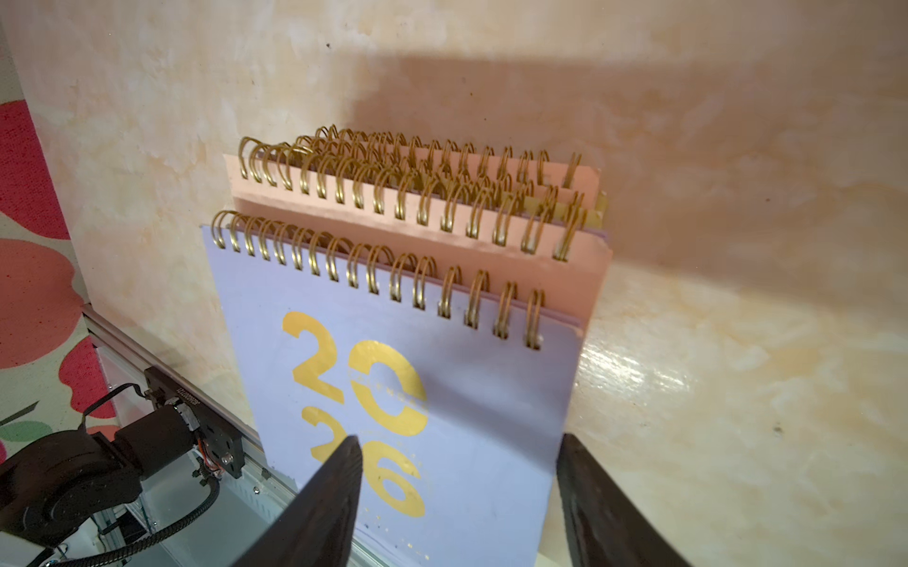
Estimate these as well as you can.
The gripper's remaining advance to be level with the lilac cover located at (417, 382) is 2 centimetres.
